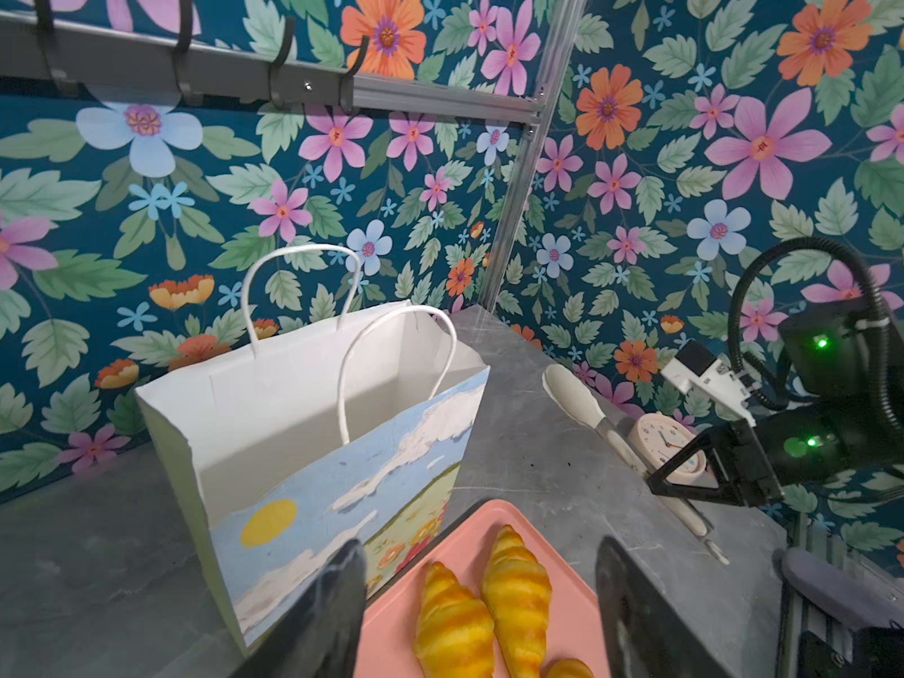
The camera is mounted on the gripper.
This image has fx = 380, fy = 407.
the bag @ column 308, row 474 lateral offset from the jaws - Left 0.097m
the tray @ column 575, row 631 alignment move from the tool axis - Right 0.110m, then down 0.387m
sideways move to the croissant @ column 455, row 627 - Left 0.024m
TCP to the tray along tool axis - 0.188m
the croissant @ column 455, row 627 approach-axis distance ahead of gripper - 0.152m
